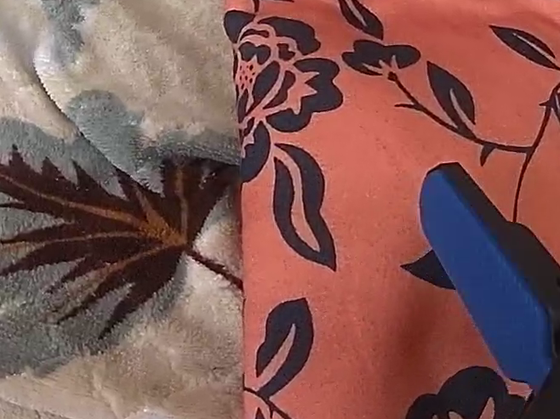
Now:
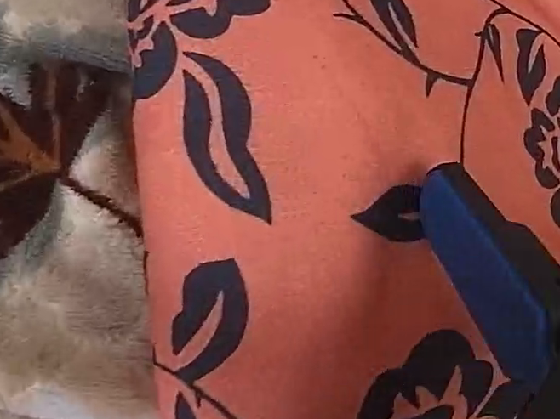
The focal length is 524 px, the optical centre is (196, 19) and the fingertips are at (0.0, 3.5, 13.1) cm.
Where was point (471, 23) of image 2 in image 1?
[536, 95]
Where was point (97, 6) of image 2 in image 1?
[218, 111]
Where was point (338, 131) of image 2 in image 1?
[394, 198]
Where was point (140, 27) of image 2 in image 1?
[245, 127]
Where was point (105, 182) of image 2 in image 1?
[221, 253]
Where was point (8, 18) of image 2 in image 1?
[144, 123]
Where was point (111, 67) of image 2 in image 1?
[228, 161]
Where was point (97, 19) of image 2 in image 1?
[218, 122]
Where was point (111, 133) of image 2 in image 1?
[227, 215]
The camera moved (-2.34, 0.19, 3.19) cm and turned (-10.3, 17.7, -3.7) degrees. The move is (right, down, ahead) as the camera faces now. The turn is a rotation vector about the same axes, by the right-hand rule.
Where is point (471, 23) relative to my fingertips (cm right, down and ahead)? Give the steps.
Same point in image 1: (536, 95)
Lens distortion: too large to triangulate
Depth by eye ≈ 14.4 cm
Right of the camera ≈ 8.4 cm
Down from the camera ≈ 0.1 cm
From the fingertips = (right, down, depth) - fingertips = (8.4, 0.1, 14.4) - (0.0, 3.5, 13.1) = (8.4, -3.4, 1.3) cm
Would the fingertips close on that exact spot? no
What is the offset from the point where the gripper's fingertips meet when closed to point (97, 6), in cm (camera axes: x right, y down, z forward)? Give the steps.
Same point in image 1: (218, 111)
Lens distortion: small
With the camera's turn undone = (218, 111) rotated by (10.3, -17.7, 3.7) degrees = (50, 13)
Shift in x = 50 - 97 = -47 px
Pixels from centre = 50 - 196 = -146 px
Depth = (focal length * move right - pixels from centre * move ahead) / shift = (524 * (-2.34) - (-146) * 3.19) / (-47) = (-1226.16 - (-465.74)) / (-47) = -760.42 / (-47) = 16.2 cm
Right of the camera = (x - centre x) * depth / focal length = (97 - 196) * 16.2 / 524 = -3.1 cm
Down from the camera = (y - centre y) * depth / focal length = (6 - 19) * 16.2 / 524 = -0.4 cm
From the fingertips = (right, down, depth) - fingertips = (-3.1, -0.4, 16.2) - (0.0, 3.5, 13.1) = (-3.1, -3.9, 3.1) cm
Would the fingertips close on that exact spot? no
